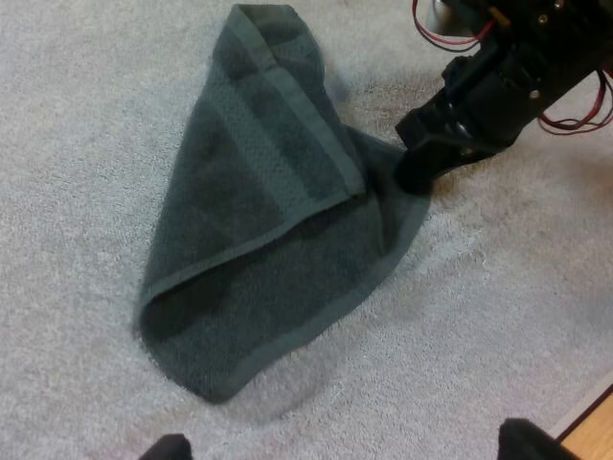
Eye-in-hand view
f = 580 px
(1) Say the depth of the spot at [258, 273]. (Unit: centimetres)
Solution: 43.0 centimetres.
(2) What's the camera depth reading for the spot at [150, 95]? (Unit: centimetres)
Solution: 48.4 centimetres.
(3) how much behind the spot at [158, 351] is the spot at [331, 243]
(Unit: centimetres)
Solution: 6.8 centimetres.
(4) which one is more distant the spot at [216, 66] or the spot at [325, 410]
Solution: The spot at [216, 66].
(5) Give me the depth of the spot at [108, 30]. (Unit: centimetres)
Solution: 50.5 centimetres.
